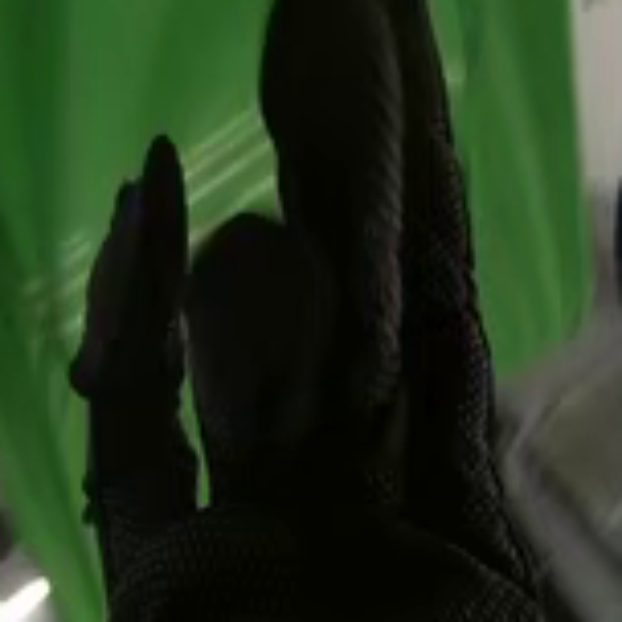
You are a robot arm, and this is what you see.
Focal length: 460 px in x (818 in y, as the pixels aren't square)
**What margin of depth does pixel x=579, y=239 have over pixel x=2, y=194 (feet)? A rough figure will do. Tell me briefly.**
It's 1 foot farther away.

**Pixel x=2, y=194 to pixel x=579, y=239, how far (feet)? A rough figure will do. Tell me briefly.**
The distance is about 6 feet.

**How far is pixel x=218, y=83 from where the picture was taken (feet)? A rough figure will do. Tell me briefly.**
About 4 feet.

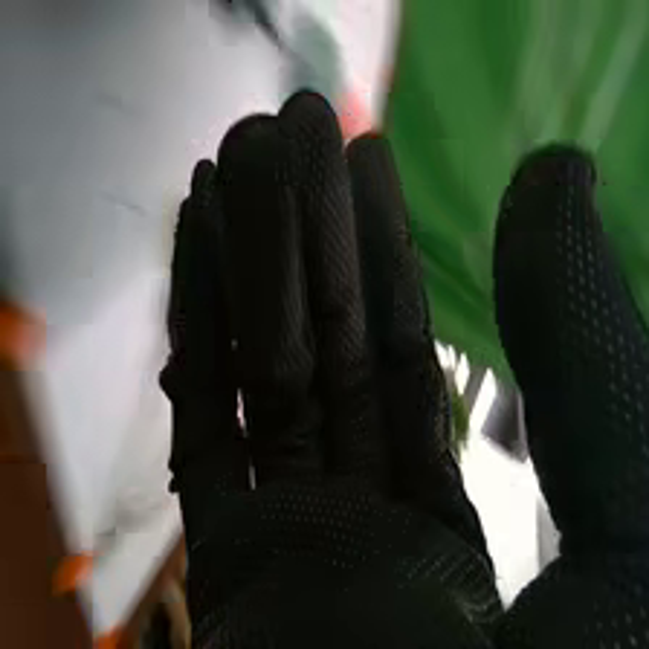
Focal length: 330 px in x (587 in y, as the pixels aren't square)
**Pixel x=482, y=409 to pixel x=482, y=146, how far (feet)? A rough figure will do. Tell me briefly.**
The distance is about 8 feet.

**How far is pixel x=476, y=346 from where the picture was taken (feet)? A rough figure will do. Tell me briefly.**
About 5 feet.

